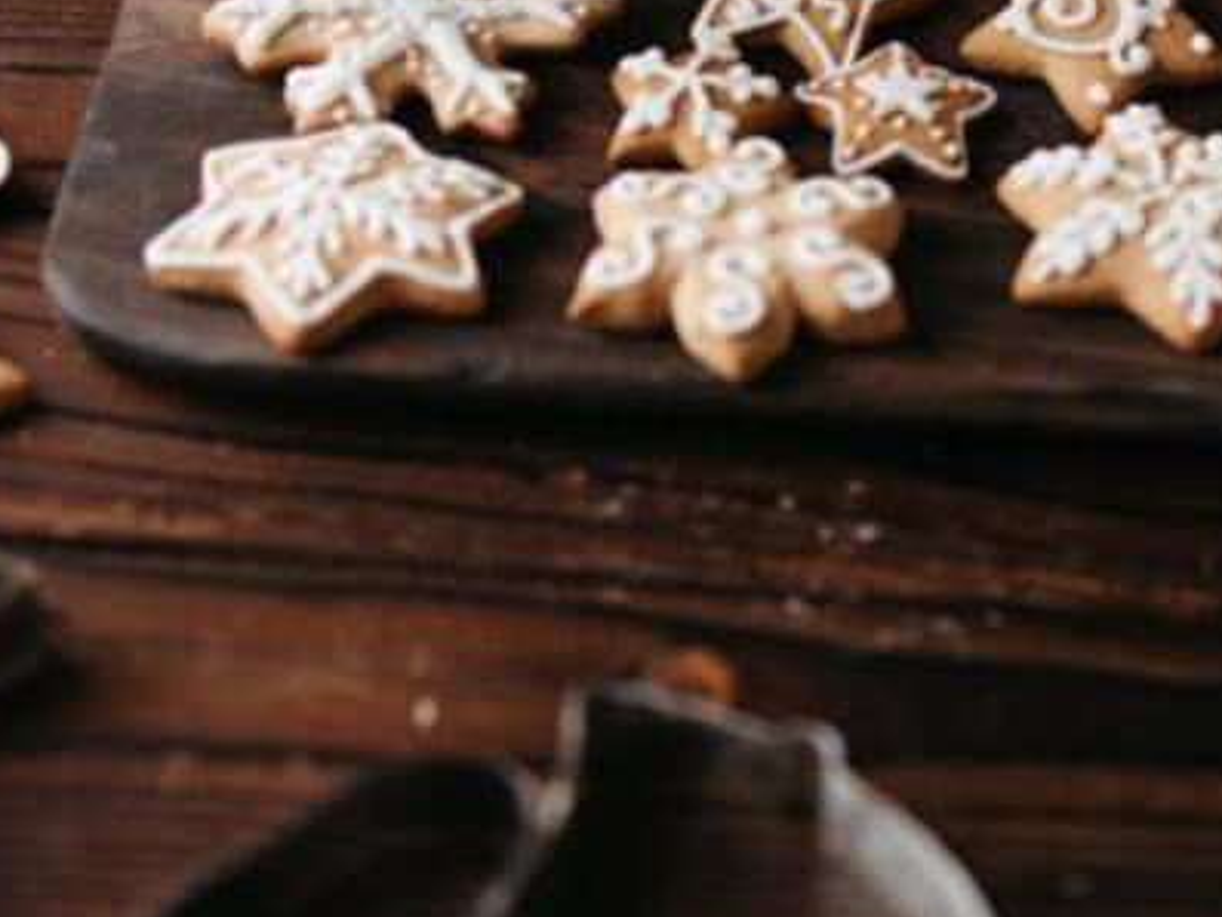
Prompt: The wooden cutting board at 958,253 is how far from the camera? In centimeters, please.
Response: 73.6 centimeters.

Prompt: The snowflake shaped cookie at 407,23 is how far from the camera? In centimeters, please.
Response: 77.3 centimeters.

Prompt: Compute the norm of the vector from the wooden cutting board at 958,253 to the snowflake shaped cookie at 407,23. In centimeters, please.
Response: 12.9 centimeters.

